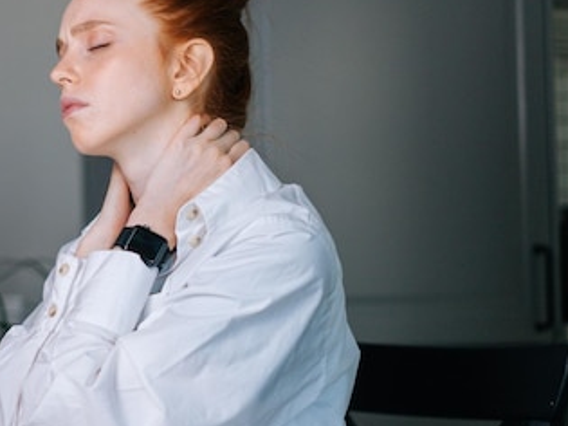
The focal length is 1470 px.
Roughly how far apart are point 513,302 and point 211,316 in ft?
6.17

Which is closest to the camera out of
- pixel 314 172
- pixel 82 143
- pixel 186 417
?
pixel 186 417

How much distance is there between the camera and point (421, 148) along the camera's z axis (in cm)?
318

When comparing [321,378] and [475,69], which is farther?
[475,69]

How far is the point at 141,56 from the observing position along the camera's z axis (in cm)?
172

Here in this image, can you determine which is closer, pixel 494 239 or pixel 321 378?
pixel 321 378

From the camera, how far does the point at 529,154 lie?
130 inches

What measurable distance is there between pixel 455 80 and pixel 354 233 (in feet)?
1.39

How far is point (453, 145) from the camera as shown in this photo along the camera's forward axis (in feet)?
10.6

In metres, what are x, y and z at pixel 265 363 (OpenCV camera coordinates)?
(-0.02, 0.15, 1.50)

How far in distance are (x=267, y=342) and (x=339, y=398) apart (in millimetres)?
180

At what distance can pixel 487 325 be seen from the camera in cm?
323

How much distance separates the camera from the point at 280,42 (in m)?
3.01

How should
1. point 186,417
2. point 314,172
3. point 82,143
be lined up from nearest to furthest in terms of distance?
point 186,417
point 82,143
point 314,172

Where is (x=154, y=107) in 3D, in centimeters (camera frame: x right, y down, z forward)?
(-15, -12, 172)

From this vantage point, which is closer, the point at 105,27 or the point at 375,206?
the point at 105,27

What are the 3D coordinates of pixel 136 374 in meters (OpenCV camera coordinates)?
(-0.14, 0.16, 1.43)

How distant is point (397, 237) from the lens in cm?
314

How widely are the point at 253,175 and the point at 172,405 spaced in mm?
353

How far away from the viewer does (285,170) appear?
3.01 metres

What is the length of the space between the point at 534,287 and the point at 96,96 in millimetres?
1802

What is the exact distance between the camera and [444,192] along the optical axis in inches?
126

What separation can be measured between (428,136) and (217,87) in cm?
145
